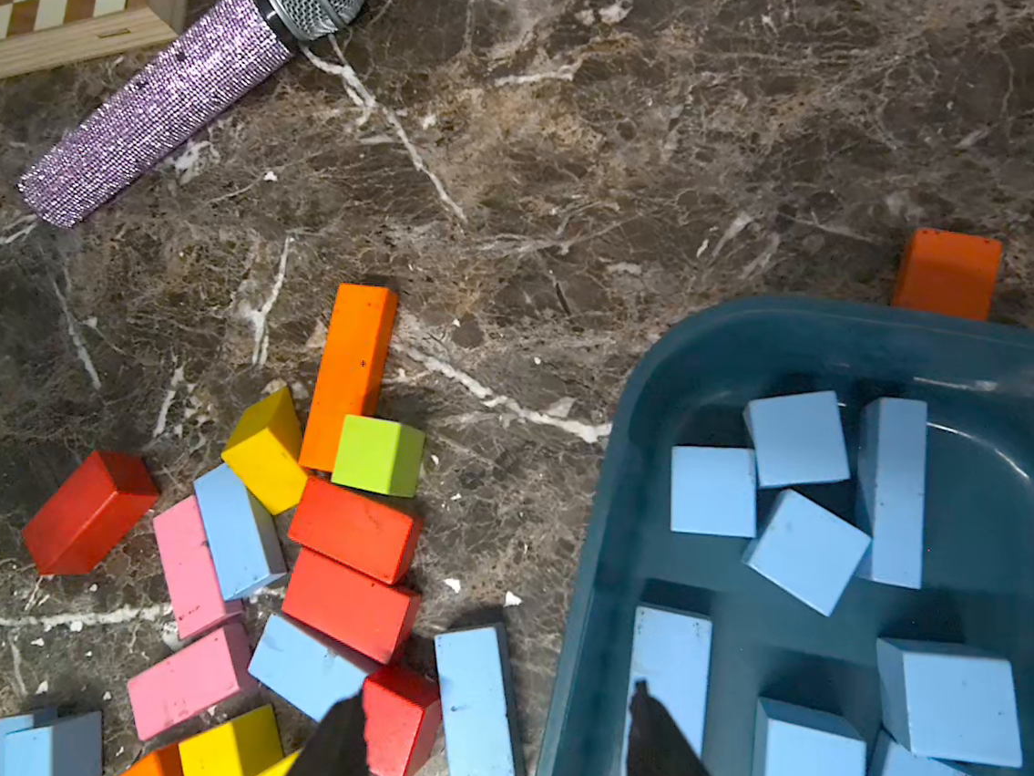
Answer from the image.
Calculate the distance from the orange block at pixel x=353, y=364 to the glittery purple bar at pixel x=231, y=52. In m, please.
0.185
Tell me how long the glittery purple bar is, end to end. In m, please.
0.178
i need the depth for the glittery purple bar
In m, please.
0.343
